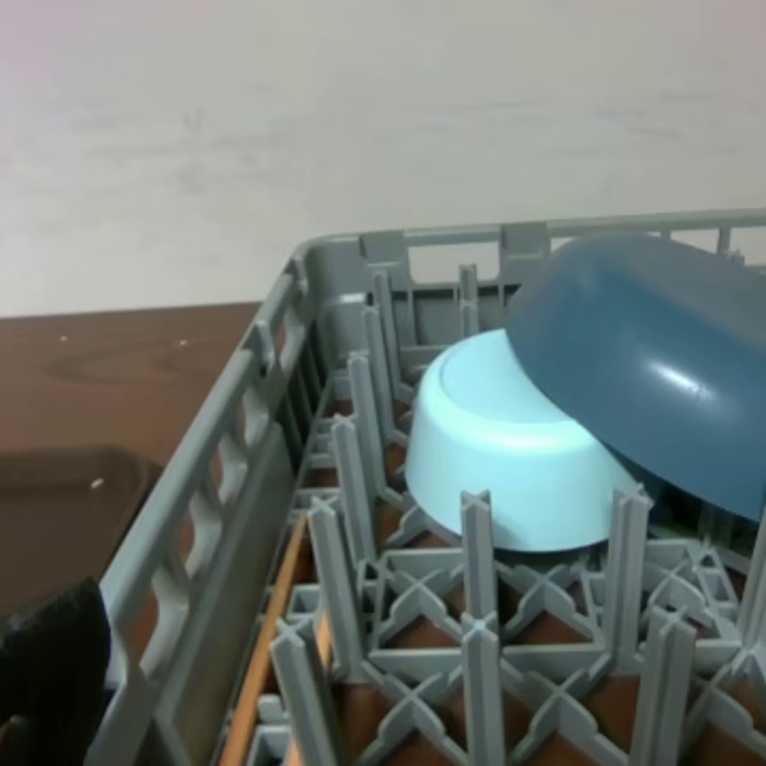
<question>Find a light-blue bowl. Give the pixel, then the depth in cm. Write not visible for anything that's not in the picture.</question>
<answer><505, 460>, 26.5 centimetres</answer>
